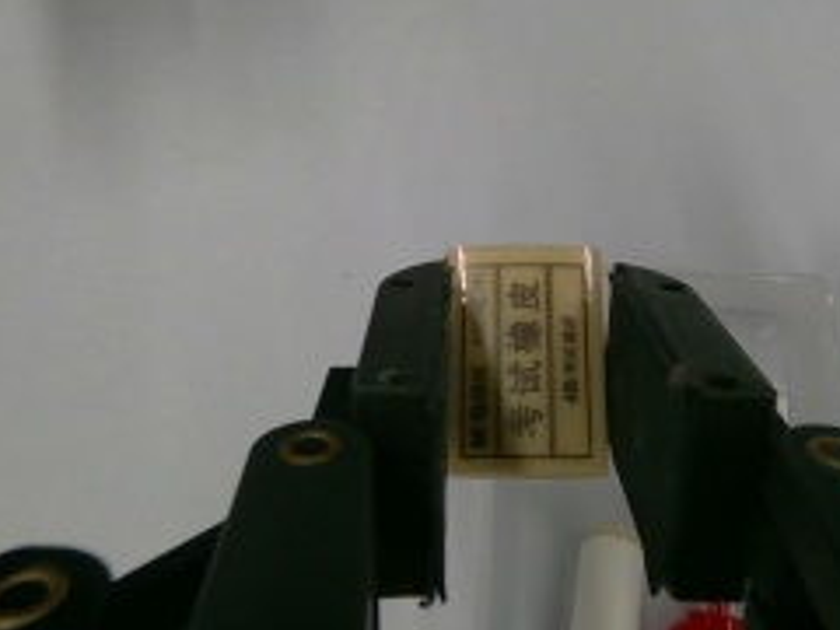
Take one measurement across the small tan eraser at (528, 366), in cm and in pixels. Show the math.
Physical size ≈ 2.6 cm
Endpoints: (528, 246), (528, 474)
Size in pixels = 474 - 246 = 228 px
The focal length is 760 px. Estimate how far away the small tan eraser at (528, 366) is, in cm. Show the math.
Distance = focal length × physical size / size in pixels = 760 × 2.6 / 228 = 8.7 cm
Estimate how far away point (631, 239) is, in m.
0.186
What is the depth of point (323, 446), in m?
0.068
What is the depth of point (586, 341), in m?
0.087
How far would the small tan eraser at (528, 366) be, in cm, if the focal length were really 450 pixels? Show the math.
Distance = focal length × physical size / size in pixels = 450 × 2.6 / 228 = 5.1 cm
